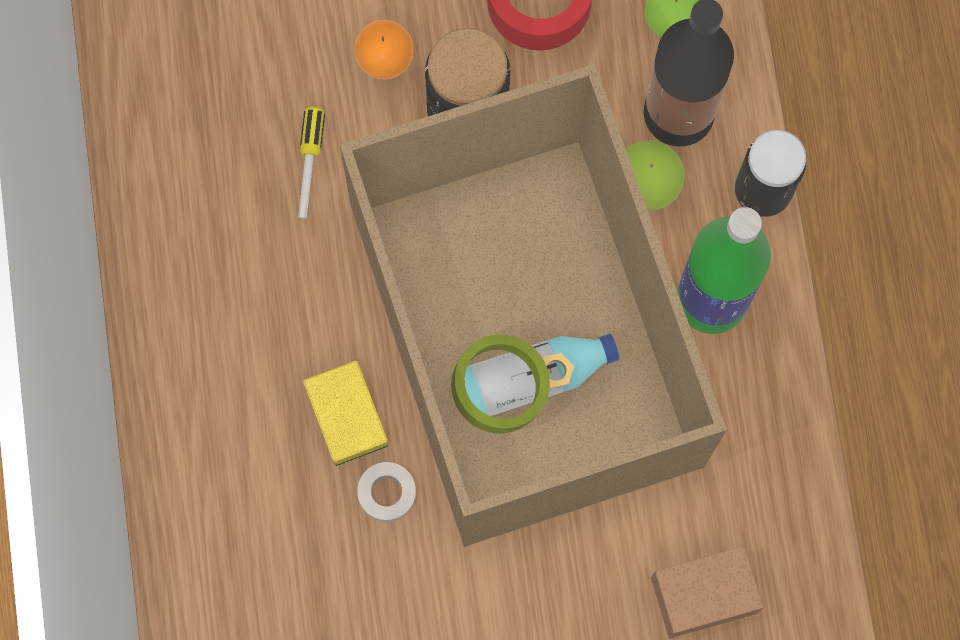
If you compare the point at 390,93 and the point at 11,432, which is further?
the point at 390,93

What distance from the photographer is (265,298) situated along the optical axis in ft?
8.056

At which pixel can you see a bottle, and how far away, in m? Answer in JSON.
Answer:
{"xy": [517, 380], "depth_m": 2.378}

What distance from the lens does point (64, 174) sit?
7.498 feet

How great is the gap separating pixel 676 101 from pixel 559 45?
208mm

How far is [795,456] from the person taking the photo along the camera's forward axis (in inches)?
95.31

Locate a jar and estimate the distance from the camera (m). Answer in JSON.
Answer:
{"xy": [465, 70], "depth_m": 2.357}

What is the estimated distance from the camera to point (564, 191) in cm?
247.9

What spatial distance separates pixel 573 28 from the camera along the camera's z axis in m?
2.486

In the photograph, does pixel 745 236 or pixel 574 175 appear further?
pixel 574 175

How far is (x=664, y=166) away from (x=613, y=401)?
24.8 cm

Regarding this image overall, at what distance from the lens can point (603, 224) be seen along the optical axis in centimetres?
247.2

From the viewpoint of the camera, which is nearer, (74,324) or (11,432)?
(11,432)

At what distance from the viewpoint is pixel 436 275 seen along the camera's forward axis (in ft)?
8.066

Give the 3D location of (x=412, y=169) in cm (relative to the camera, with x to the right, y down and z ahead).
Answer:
(-6.9, -15.3, 238.9)

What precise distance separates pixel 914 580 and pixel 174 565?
1.212 m

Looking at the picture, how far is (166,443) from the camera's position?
2421mm

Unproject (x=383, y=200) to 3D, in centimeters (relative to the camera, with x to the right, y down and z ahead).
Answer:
(-10.1, -12.5, 246.3)

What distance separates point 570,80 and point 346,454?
44.5 cm
